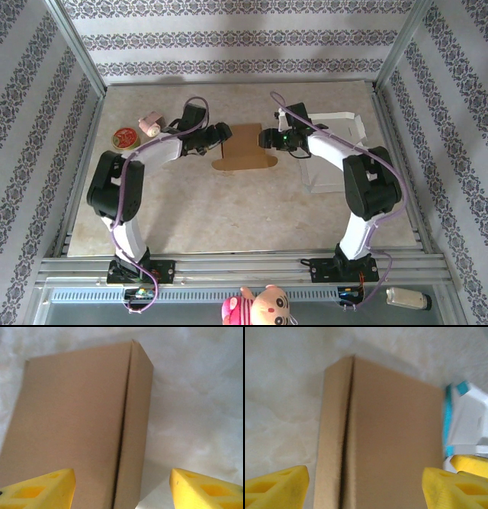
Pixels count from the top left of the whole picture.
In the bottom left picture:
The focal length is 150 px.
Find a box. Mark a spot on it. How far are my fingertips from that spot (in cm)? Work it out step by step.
Where the fingertips would meet: at (122, 475), depth ~ 9.3 cm
Box: at (76, 422), depth ~ 13.1 cm
Forward = object depth - fingertip depth = 13.1 - 9.3 = 3.8 cm
Right of the fingertips ~ -4.0 cm
Down from the fingertips ~ -3.3 cm
Distance = sqrt(forward**2 + right**2 + down**2) = sqrt(3.8**2 + (-4.0)**2 + (-3.3)**2) = 6.4 cm
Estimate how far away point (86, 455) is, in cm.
12.0
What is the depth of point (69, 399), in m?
0.138
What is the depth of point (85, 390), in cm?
13.3
